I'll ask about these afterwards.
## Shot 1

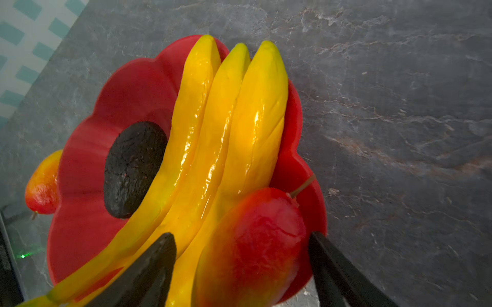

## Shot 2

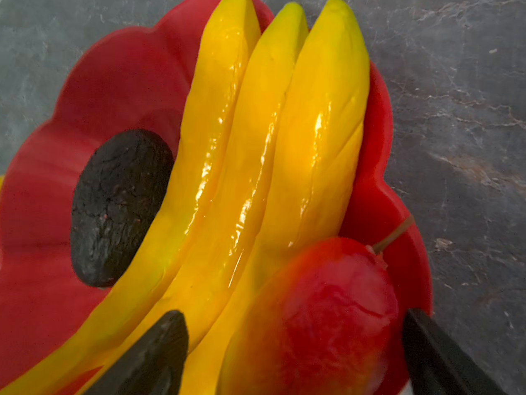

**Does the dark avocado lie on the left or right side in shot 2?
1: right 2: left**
2

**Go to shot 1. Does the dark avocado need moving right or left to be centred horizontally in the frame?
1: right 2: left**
1

